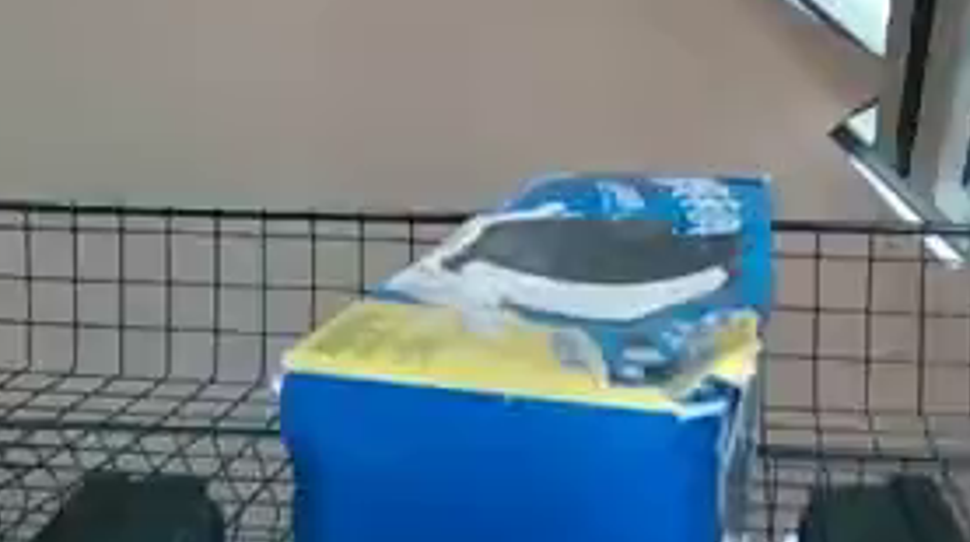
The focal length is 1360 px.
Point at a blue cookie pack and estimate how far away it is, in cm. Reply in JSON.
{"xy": [523, 421], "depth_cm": 16.1}
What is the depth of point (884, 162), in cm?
55.6
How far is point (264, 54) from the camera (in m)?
0.638
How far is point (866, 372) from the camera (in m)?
0.489
